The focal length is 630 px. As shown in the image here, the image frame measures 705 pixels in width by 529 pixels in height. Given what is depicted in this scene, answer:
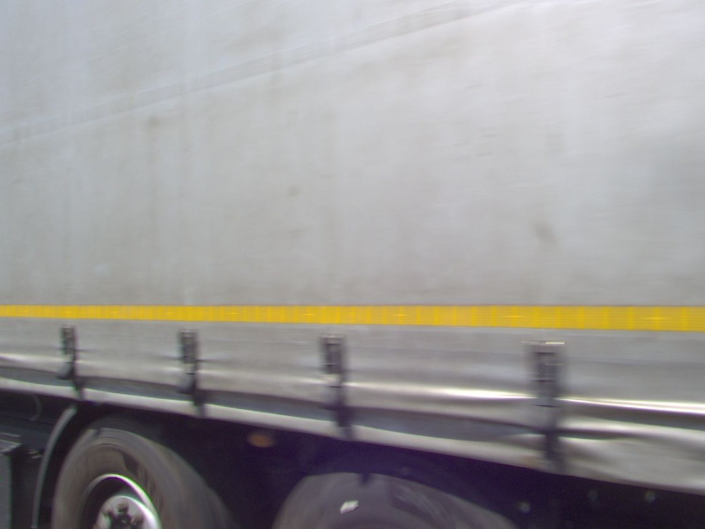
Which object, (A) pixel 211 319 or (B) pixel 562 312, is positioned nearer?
(B) pixel 562 312

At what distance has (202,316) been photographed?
2.12m

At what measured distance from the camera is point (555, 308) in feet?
4.57

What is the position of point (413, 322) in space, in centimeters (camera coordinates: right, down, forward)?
(16, 15, 161)

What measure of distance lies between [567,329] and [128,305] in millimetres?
1583

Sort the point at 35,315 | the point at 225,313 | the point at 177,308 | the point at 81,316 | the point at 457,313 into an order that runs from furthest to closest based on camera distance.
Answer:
the point at 35,315
the point at 81,316
the point at 177,308
the point at 225,313
the point at 457,313

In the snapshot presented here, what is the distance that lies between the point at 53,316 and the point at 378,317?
61.9 inches

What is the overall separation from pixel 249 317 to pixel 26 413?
2.65 m

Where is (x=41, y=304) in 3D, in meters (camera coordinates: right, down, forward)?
(-1.30, 0.17, 2.80)

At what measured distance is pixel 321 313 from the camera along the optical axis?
1.83 metres

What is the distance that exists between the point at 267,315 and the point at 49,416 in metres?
2.64

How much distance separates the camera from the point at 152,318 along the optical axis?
2.29 m

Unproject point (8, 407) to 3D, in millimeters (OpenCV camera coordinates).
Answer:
(-2158, 885, 4187)

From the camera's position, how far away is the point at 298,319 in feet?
6.11

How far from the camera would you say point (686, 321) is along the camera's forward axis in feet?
4.27

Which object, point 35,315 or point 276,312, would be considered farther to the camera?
point 35,315

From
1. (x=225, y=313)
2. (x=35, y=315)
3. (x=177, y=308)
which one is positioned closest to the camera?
(x=225, y=313)

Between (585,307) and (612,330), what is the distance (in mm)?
83

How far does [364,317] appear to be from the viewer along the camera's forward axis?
5.65 feet

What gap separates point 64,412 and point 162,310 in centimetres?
209

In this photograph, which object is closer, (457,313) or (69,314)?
(457,313)

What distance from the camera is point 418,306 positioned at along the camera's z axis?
63.5 inches

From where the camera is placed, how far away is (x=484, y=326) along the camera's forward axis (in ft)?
4.85
